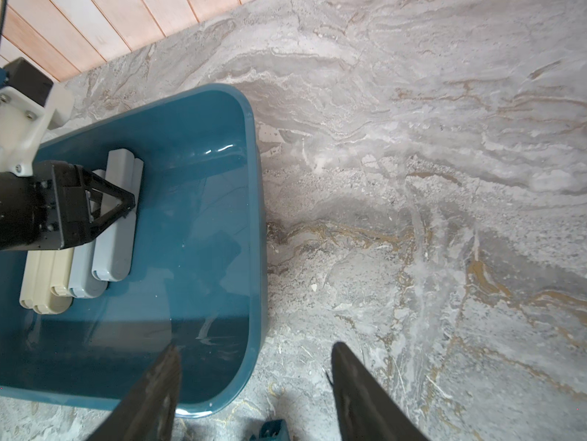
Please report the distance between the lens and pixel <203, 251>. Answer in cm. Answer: 25.4 centimetres
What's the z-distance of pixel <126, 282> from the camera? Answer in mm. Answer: 266 millimetres
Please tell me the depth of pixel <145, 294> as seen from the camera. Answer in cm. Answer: 25.6 centimetres
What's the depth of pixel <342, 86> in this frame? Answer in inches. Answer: 10.6 inches
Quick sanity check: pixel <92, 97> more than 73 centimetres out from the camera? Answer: Nope
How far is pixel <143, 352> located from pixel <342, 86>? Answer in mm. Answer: 333 millimetres
